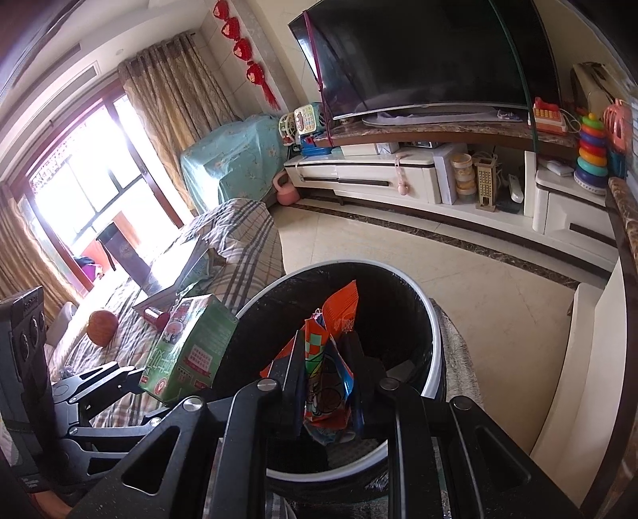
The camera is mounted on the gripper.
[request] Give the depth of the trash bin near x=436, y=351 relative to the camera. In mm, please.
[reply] 135 millimetres.
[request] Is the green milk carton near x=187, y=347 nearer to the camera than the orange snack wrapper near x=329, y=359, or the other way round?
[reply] The orange snack wrapper.
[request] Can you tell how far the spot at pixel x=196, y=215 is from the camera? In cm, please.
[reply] 225.2 centimetres.
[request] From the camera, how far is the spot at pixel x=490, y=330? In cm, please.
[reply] 58.5 centimetres.
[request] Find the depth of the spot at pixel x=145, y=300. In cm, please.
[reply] 39.2 centimetres.
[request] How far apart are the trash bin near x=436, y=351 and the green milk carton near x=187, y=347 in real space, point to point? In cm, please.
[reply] 15.7 centimetres.
